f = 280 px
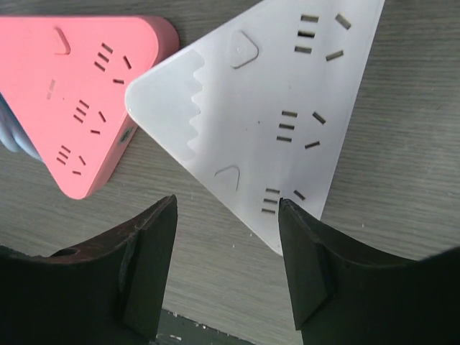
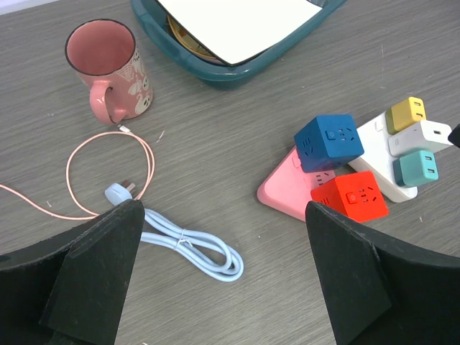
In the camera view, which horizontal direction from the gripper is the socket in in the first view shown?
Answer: left
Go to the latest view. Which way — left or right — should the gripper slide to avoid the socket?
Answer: left
